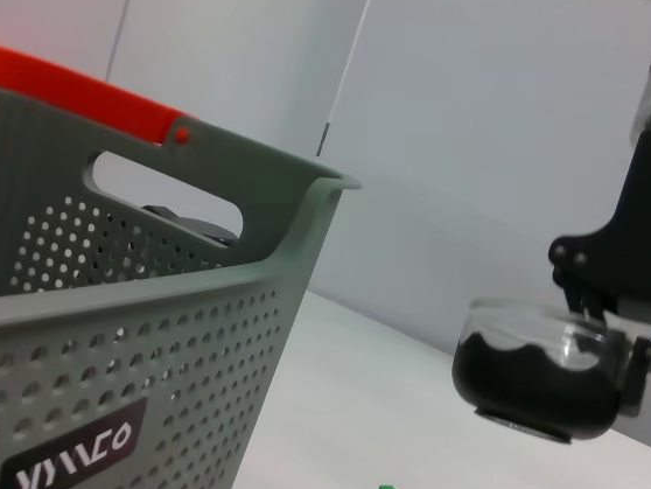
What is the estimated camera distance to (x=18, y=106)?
426mm

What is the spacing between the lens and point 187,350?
0.250m

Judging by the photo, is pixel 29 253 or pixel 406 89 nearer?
pixel 29 253

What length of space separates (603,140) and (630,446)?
12.18 inches

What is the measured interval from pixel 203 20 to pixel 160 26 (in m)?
0.052

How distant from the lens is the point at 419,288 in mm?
830

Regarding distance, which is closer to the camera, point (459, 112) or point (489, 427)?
point (489, 427)

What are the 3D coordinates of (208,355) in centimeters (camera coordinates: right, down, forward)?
(-4.4, 4.1, 26.6)

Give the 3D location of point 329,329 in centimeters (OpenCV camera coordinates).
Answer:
(0.4, 9.0, 75.1)

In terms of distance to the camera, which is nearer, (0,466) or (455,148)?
(0,466)

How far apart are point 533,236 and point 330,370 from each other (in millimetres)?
292

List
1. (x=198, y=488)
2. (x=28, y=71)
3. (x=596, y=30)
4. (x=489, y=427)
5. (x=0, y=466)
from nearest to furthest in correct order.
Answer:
(x=0, y=466) → (x=198, y=488) → (x=28, y=71) → (x=489, y=427) → (x=596, y=30)

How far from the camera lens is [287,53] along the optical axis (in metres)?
0.723

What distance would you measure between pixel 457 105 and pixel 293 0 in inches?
8.72

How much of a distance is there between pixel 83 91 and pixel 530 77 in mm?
509

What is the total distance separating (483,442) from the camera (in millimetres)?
591

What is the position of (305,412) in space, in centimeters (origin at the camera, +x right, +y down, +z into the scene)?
(-1.5, 12.6, 53.5)

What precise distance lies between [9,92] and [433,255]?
51.5cm

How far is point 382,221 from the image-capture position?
0.838 metres

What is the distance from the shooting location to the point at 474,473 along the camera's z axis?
53.1cm

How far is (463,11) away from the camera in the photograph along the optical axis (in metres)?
0.787

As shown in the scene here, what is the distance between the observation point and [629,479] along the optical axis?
2.033ft

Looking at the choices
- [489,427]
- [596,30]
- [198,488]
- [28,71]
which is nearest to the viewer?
[198,488]
